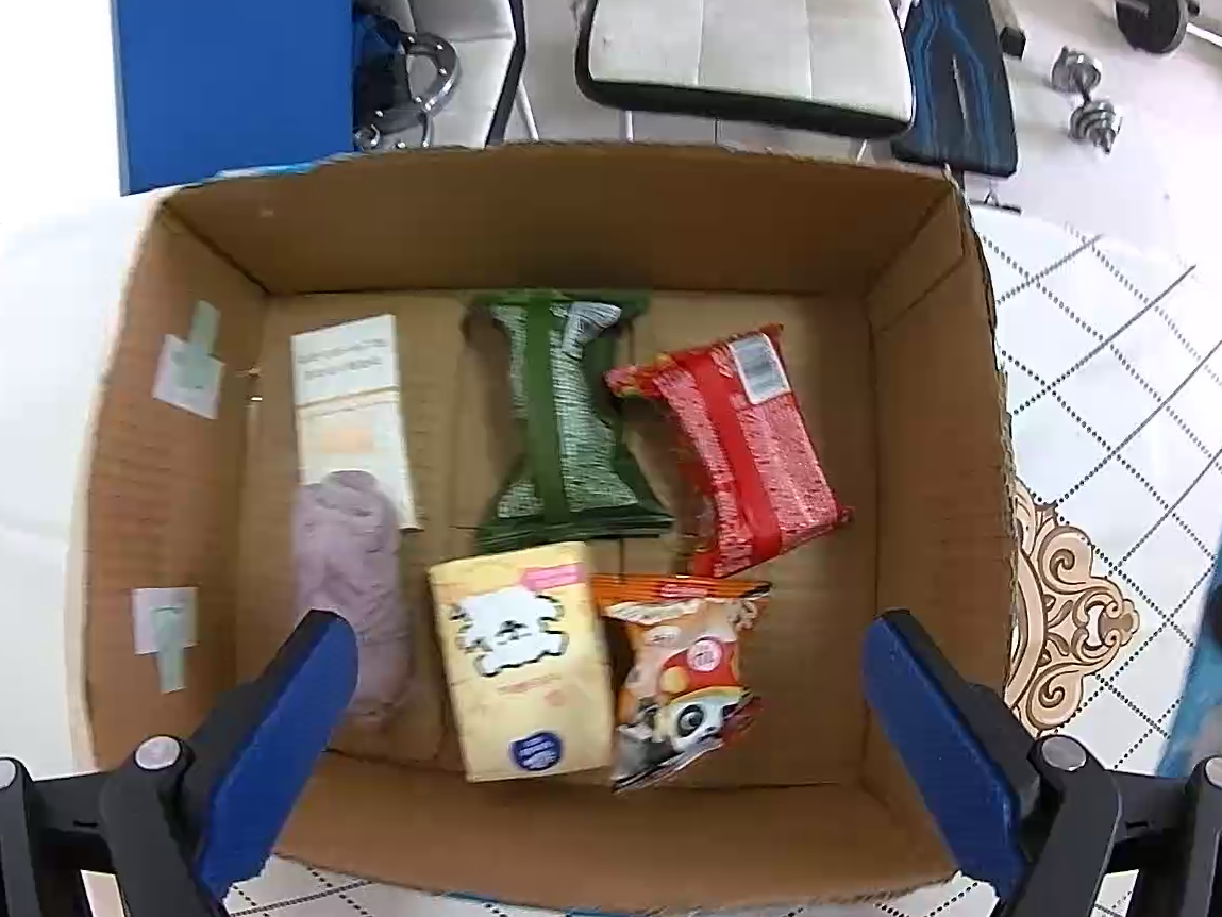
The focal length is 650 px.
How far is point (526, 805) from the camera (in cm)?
24.0
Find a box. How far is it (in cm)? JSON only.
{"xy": [932, 449], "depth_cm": 24.0}
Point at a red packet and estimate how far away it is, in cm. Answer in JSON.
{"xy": [733, 437], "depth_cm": 26.7}
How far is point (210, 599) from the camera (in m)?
0.276
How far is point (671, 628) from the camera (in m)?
0.245
